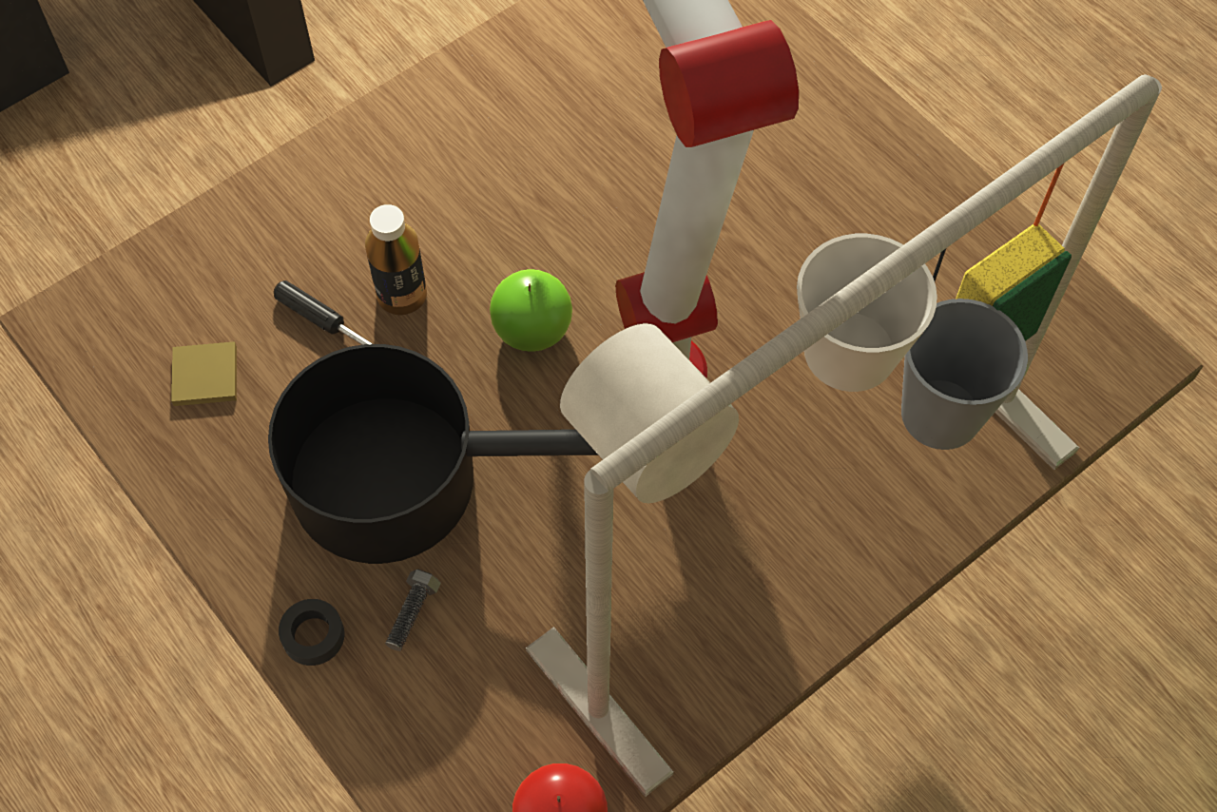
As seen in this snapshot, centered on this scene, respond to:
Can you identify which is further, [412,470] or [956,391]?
[412,470]

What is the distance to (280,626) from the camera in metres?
1.39

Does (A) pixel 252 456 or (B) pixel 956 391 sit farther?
(A) pixel 252 456

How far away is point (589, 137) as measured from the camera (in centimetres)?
164.9

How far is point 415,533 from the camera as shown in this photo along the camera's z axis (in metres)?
1.39

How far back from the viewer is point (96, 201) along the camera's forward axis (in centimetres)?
274.9

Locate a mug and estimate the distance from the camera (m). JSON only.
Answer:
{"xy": [638, 399], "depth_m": 1.010}

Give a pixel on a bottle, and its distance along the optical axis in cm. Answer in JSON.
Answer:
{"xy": [395, 261], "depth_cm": 147.2}

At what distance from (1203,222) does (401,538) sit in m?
1.84

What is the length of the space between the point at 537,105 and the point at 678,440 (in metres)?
0.77

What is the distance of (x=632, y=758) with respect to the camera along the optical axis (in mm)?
1340

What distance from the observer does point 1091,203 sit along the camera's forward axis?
122.0 centimetres

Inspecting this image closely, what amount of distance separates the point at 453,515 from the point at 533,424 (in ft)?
0.41

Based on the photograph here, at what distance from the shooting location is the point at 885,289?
3.384 feet

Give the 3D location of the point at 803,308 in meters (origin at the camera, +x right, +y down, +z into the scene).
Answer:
(0.125, -0.062, 1.049)

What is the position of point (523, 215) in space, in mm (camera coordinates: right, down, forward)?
(-83, -187, 1605)

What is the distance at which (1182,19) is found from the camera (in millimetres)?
2949

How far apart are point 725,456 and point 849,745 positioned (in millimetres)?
973

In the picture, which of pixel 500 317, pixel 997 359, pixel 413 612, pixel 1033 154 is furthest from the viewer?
pixel 500 317
